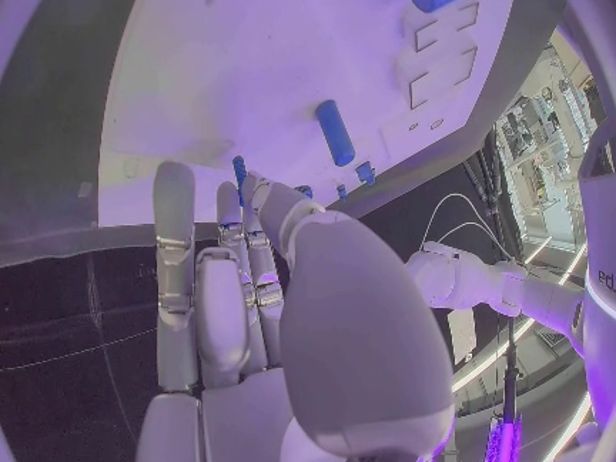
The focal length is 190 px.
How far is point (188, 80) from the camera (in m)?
0.078
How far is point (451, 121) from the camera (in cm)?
22.7
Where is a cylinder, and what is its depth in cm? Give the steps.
Pixel: (335, 131)
Edge pixels: (324, 101), (347, 164)
Size in pixels = sqrt((347 - 324)**2 + (164 - 101)**2) = 67 px
True size ~ 4.3 cm
Distance = focal length * true size / size in pixels = 190 * 4.3 / 67 = 12.2 cm
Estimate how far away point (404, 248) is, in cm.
68.9
